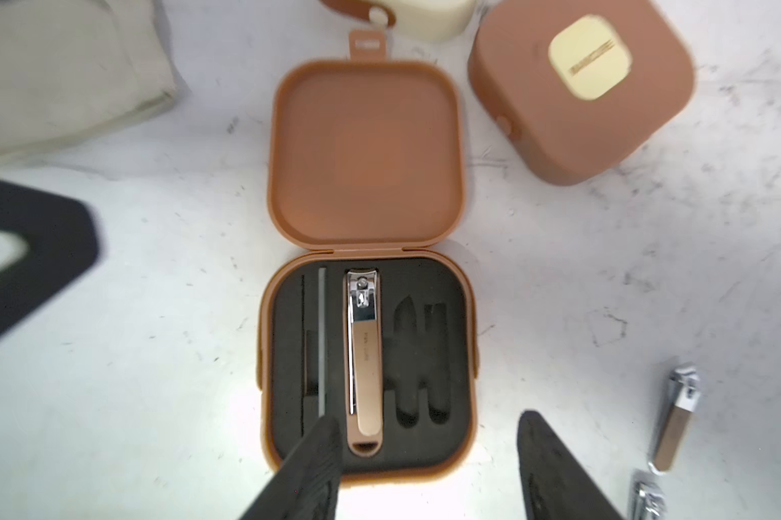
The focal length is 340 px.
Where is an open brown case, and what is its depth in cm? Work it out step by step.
Location: (366, 152)
Opposite edges: (367, 31), (367, 479)
Size in pixels = 479 − 31 = 448 px
Physical size ≈ 23.3 cm
Depth = focal length × physical size ÷ size in pixels = 340 × 23.3 ÷ 448 = 17.7 cm
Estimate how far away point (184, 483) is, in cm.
17.6
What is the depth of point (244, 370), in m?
0.185
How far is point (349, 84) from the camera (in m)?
0.203
